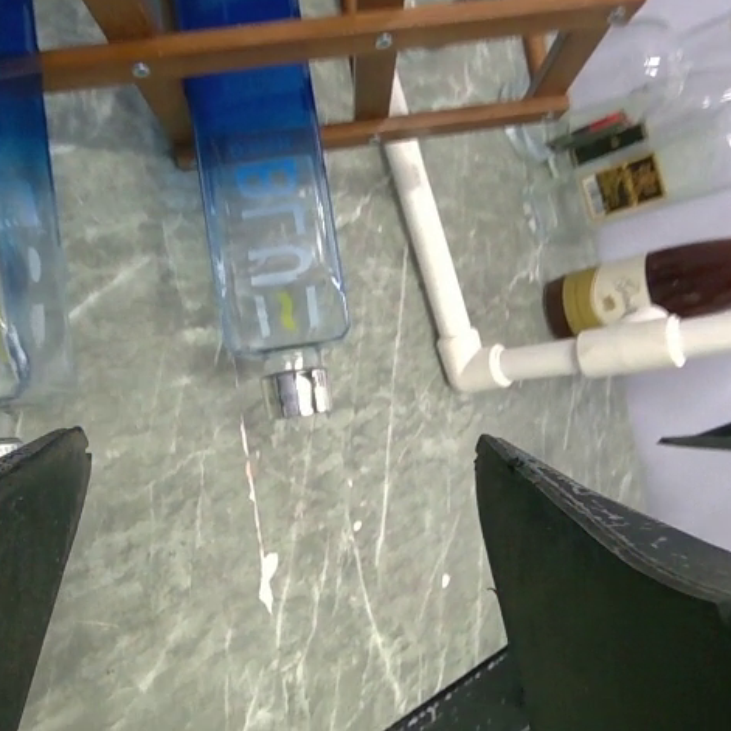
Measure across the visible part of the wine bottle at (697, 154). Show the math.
True size ≈ 6.7 cm
Endpoints: (685, 122), (712, 192)
Apparent size = sqrt((712 - 685)^2 + (192 - 122)^2) = 75 px
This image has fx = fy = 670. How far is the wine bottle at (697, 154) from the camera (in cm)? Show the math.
Depth = focal length * true size / apparent size = 670 * 6.7 / 75 = 59.9 cm
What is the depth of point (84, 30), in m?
0.359
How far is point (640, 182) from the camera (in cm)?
61.7
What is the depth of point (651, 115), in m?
0.631
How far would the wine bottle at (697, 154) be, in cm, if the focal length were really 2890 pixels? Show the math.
Depth = focal length * true size / apparent size = 2890 * 6.7 / 75 = 258.2 cm
